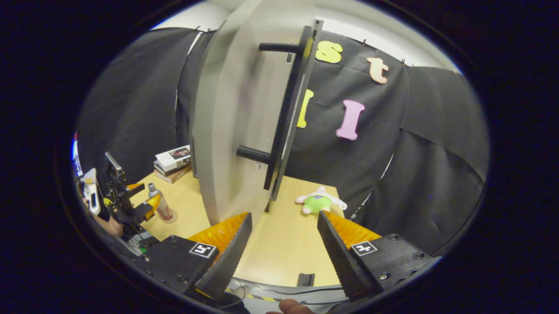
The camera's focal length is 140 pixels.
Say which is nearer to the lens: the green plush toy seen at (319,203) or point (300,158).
the green plush toy seen at (319,203)
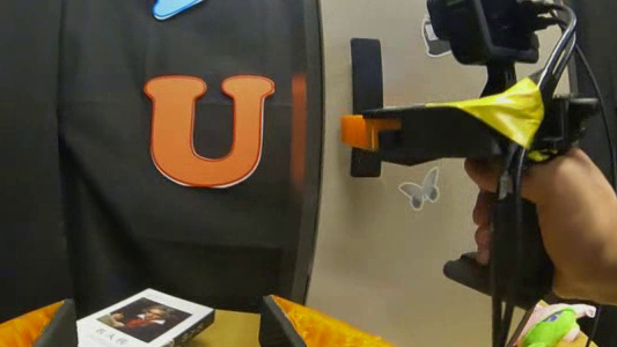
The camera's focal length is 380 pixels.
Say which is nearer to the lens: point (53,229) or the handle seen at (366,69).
the handle seen at (366,69)
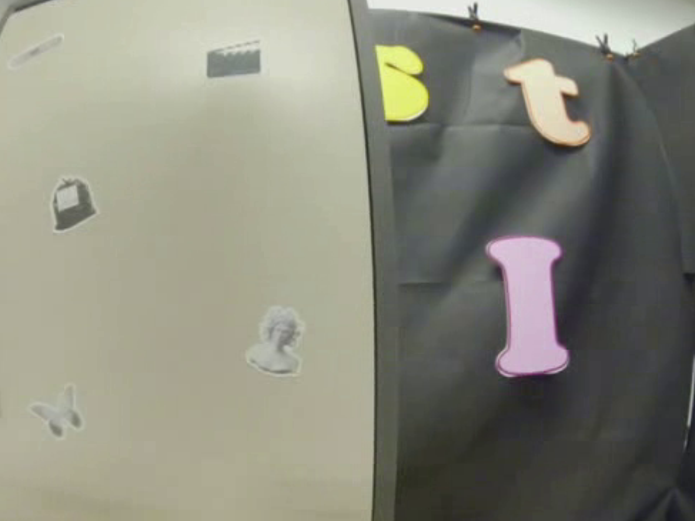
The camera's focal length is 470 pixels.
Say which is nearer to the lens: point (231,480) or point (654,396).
point (231,480)
